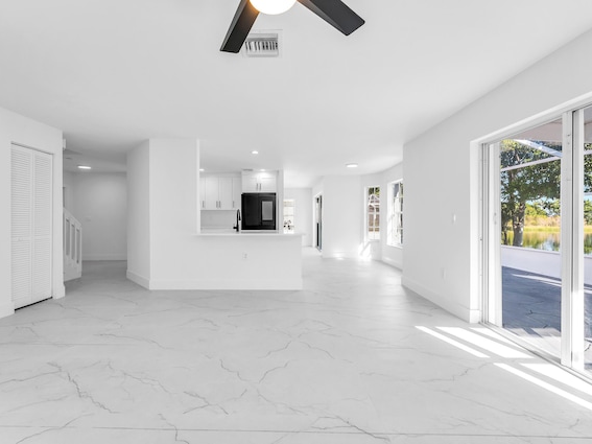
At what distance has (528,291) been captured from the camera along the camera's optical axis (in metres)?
4.77

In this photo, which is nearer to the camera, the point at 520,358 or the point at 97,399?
the point at 97,399

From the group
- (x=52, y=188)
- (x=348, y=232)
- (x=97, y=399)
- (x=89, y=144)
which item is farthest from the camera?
(x=348, y=232)

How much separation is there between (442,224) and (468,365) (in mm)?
2036

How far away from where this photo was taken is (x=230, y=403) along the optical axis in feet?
6.32

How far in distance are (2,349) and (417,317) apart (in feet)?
13.0

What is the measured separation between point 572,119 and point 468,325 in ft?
6.91

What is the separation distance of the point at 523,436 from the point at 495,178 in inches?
100

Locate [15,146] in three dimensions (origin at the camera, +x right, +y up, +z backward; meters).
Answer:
(-3.34, 0.89, -3.73)

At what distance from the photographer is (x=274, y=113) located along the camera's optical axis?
3.77 meters

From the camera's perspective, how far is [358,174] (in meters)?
8.97

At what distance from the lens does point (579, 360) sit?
246 centimetres

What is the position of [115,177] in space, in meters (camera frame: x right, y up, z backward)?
(-4.66, 1.16, -8.19)

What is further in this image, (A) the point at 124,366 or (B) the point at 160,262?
(B) the point at 160,262

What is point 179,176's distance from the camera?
4.93 meters

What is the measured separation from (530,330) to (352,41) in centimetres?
318

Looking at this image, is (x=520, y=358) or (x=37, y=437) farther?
(x=520, y=358)

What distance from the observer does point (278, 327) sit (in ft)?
10.8

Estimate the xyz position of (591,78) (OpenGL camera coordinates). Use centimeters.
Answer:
(191, 93, -219)

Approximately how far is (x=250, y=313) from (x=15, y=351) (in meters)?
2.14

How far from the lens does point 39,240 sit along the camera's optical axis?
408 centimetres

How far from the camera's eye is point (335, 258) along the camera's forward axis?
8.93 meters

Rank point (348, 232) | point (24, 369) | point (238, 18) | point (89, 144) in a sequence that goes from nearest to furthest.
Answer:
1. point (238, 18)
2. point (24, 369)
3. point (89, 144)
4. point (348, 232)
